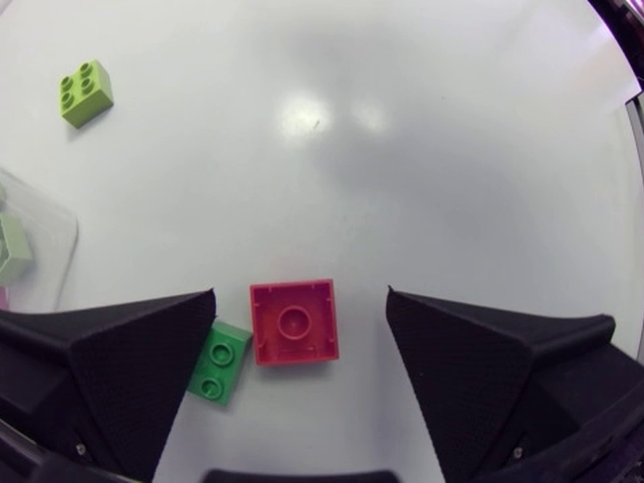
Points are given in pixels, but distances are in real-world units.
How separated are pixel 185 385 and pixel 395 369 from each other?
0.094 meters

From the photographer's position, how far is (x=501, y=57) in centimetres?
17.1

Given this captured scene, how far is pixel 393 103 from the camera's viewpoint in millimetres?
154

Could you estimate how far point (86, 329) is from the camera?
0.045m

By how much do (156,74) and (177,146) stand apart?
0.059 meters

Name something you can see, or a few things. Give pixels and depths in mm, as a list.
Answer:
- dark green brick (220, 362): 107 mm
- square duplo brick (295, 322): 116 mm
- lime green brick (86, 94): 121 mm

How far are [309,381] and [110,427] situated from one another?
9.8 cm

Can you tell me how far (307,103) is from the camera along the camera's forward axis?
0.491ft

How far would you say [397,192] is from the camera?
147mm

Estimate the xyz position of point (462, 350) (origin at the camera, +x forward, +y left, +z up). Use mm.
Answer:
(66, -35, -27)

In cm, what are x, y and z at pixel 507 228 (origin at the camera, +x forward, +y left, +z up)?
(15.0, -10.6, 0.5)

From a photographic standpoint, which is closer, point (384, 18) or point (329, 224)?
point (329, 224)

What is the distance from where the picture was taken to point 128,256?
0.131 m

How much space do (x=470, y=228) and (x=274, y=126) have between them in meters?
0.115

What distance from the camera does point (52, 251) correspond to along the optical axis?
0.411 feet

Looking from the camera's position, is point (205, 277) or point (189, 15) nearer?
point (205, 277)

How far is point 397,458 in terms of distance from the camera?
128 millimetres
